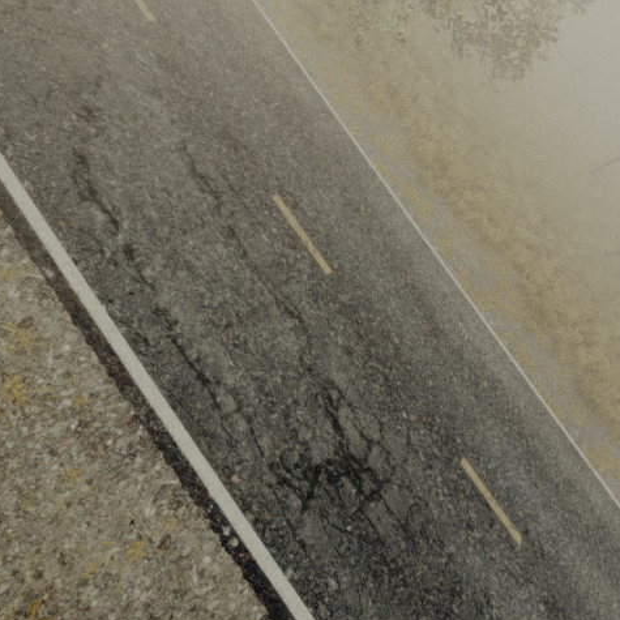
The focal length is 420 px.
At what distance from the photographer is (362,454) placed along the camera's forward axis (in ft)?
21.5

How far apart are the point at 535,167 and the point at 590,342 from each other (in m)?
7.77

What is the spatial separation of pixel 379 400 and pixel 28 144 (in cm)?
637

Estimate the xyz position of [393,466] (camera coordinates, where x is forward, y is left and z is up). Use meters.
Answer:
(6.79, -1.34, -2.43)

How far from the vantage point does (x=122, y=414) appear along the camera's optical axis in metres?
5.19

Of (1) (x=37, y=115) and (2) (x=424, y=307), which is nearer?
(1) (x=37, y=115)

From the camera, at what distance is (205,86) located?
768cm

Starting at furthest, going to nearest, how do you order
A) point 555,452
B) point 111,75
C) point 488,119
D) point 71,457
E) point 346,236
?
point 488,119 → point 555,452 → point 346,236 → point 111,75 → point 71,457

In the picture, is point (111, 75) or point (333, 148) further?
point (333, 148)

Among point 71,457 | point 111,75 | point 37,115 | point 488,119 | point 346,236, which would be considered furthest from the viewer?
point 488,119

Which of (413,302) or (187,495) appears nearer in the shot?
(187,495)

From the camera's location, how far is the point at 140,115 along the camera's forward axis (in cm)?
663

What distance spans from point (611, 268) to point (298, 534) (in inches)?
688

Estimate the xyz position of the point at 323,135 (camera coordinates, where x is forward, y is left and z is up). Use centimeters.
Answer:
(929, -32, 406)

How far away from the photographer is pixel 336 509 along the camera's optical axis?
604 centimetres

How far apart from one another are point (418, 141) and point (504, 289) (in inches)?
194

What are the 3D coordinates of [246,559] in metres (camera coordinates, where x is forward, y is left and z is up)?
(5.30, 0.74, -2.92)

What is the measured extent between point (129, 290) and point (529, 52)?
1402cm

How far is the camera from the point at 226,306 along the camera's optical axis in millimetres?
6247

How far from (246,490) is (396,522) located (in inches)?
96.3

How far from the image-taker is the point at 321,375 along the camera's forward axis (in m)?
6.69

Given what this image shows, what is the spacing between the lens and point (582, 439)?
35.4 ft

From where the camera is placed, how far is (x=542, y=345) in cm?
1136
